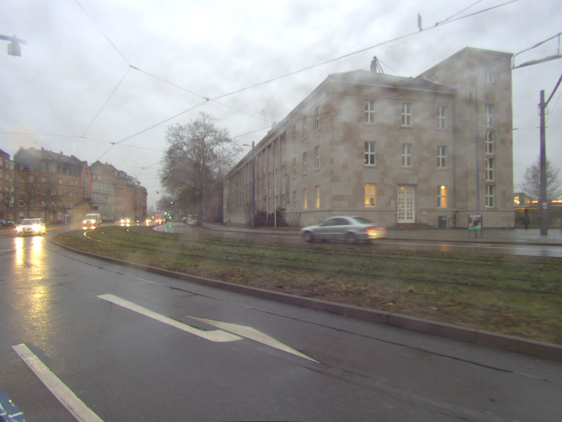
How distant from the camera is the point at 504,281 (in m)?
7.20

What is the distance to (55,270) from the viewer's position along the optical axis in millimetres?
9738

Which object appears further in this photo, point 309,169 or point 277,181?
point 277,181

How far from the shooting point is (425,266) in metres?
9.49

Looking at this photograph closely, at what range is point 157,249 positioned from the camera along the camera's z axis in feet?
50.7

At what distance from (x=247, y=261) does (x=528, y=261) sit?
27.8ft

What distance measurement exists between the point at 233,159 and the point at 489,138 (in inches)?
1396

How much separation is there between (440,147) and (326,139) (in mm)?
10887

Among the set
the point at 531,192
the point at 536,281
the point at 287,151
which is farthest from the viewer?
the point at 531,192

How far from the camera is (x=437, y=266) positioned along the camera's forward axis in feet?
31.7

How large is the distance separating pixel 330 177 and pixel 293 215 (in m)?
9.97

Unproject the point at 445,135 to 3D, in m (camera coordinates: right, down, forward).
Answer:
(14.89, -6.58, 32.38)

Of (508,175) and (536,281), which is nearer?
(536,281)

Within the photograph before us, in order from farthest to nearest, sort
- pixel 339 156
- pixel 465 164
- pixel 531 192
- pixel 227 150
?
pixel 531 192, pixel 227 150, pixel 465 164, pixel 339 156

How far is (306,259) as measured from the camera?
439 inches

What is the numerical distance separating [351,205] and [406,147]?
743 cm

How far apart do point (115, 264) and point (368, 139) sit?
24382 mm

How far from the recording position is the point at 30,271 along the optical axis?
962 cm

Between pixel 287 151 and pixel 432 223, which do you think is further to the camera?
pixel 287 151

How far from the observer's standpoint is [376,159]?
30.3m

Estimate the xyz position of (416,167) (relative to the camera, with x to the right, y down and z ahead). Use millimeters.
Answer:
(11871, -3741, 31329)

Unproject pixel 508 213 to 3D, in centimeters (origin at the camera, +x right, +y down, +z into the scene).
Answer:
(2017, 19, 3210)

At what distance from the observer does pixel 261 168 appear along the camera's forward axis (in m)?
53.4
